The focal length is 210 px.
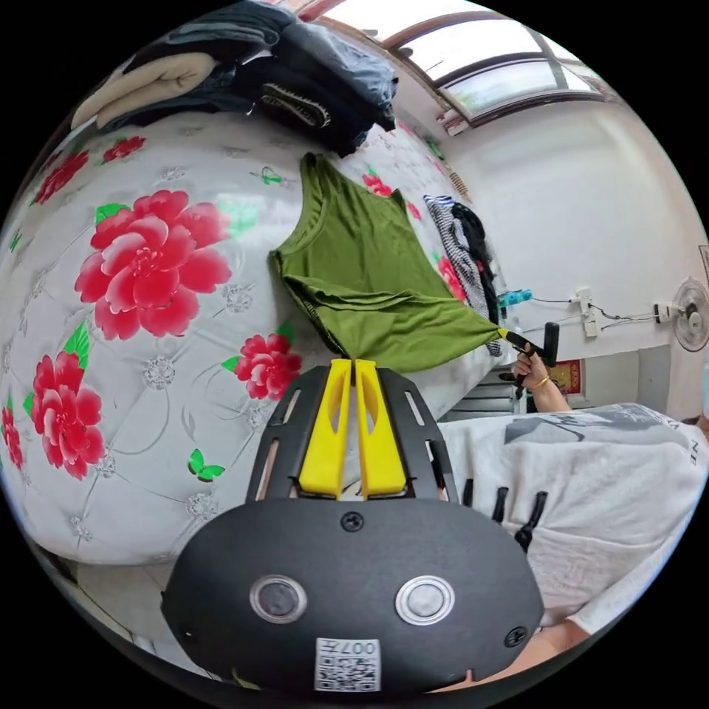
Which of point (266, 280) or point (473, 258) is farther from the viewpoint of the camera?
point (473, 258)

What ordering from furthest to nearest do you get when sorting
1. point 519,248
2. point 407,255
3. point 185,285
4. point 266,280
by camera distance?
point 519,248 → point 407,255 → point 266,280 → point 185,285

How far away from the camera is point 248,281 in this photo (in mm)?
211

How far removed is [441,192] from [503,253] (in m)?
0.71

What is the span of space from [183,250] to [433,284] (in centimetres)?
51.1

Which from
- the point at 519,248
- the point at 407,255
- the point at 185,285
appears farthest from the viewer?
the point at 519,248

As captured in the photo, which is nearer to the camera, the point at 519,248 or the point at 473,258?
the point at 473,258

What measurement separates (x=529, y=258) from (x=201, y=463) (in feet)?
5.81

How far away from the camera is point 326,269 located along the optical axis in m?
0.28

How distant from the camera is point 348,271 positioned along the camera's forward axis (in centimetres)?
31.3

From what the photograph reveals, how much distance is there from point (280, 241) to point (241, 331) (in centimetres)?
13.6

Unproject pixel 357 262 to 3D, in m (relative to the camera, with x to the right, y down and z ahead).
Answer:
(0.000, -0.165, 0.326)

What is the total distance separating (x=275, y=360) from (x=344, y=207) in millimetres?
304

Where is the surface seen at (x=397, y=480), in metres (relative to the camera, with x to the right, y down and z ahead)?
(0.014, 0.040, 0.063)

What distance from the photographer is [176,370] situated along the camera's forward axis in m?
0.16

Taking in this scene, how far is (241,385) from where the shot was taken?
0.20 m

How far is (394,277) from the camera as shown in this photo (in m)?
0.39

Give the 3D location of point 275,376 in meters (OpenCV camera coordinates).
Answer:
(-0.091, 0.017, 0.222)

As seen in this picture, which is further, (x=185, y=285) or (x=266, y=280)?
(x=266, y=280)

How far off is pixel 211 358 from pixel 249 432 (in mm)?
85

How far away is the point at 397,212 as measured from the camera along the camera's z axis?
1.440ft

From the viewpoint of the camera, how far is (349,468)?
0.27 m

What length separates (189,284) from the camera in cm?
16.8
